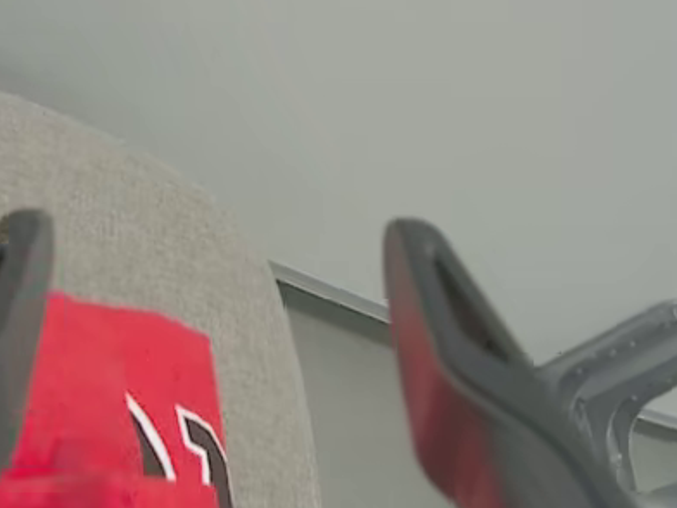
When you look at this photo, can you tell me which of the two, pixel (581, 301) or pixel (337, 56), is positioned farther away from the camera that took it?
pixel (581, 301)
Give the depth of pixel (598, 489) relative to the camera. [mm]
74
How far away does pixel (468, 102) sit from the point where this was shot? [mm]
660
